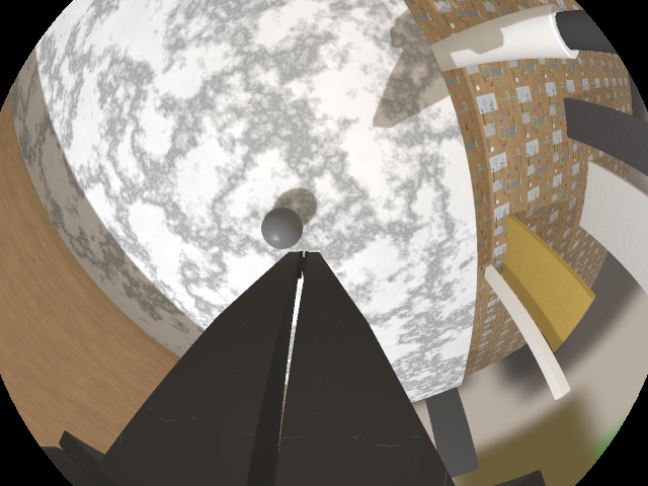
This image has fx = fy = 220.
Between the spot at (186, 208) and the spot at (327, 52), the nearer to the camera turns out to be the spot at (327, 52).
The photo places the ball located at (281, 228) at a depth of 7.8 in.
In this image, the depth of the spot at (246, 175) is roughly 8.2 in.
